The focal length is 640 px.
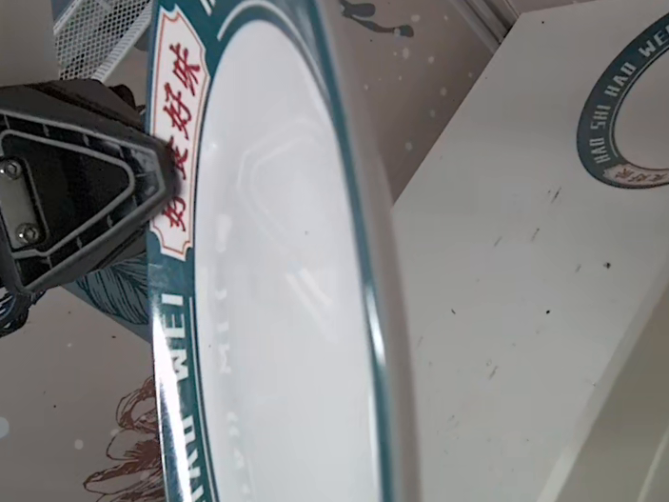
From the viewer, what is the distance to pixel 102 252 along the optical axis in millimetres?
226

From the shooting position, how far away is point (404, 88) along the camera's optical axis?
2.594 feet

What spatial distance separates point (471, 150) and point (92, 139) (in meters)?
0.517

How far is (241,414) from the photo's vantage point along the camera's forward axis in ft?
0.553

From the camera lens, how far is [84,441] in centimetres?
73.2

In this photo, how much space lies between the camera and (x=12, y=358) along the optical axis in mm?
687

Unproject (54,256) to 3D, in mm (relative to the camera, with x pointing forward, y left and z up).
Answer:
(230, 96, -2)

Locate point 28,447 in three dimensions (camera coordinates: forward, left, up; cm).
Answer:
(71.1, 32.7, -19.8)

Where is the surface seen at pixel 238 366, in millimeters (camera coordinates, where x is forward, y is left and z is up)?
(171, 25, -28)

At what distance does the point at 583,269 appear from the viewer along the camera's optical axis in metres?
0.456

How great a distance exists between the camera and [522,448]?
413mm

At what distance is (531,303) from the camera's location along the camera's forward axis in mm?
481

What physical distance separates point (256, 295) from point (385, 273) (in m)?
0.089

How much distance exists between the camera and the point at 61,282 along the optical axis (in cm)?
23.5

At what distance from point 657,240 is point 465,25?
464 millimetres

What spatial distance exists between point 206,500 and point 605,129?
1.488ft
